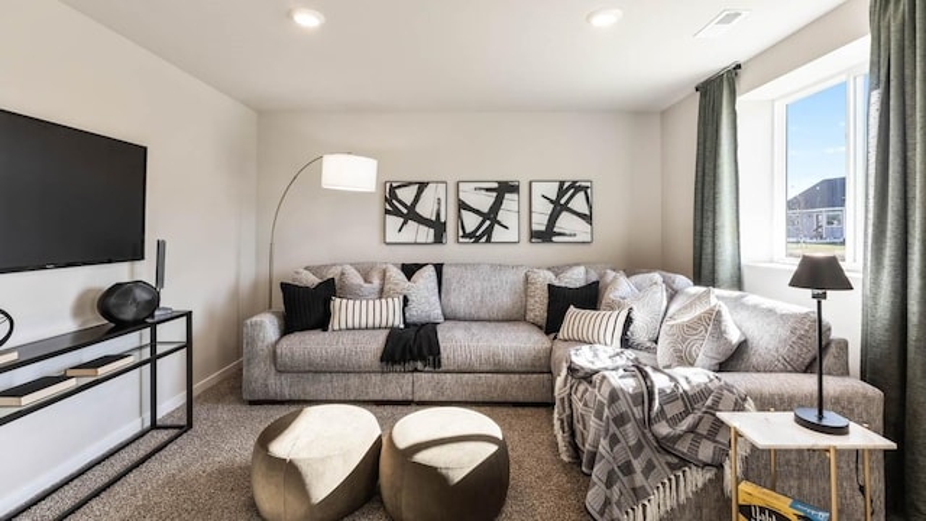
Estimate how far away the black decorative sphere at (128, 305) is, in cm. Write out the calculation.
Endpoints: (96, 303), (159, 303)
True size: about 33.5 cm
Apparent size = 159 - 96 = 63 px
Focal length: about 410 px
Distance from the camera = focal length * true size / apparent size = 410 * 33.5 / 63 = 218.0 cm
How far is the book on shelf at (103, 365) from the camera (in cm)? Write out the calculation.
Endpoints: (70, 376), (133, 355)
True size: about 32.2 cm
Apparent size = sqrt((133 - 70)^2 + (376 - 355)^2) = 66 px
Distance from the camera = focal length * true size / apparent size = 410 * 32.2 / 66 = 200.0 cm
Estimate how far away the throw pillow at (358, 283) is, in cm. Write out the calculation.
Endpoints: (335, 281), (381, 281)
True size: about 37.7 cm
Apparent size = 381 - 335 = 46 px
Distance from the camera = focal length * true size / apparent size = 410 * 37.7 / 46 = 336.0 cm
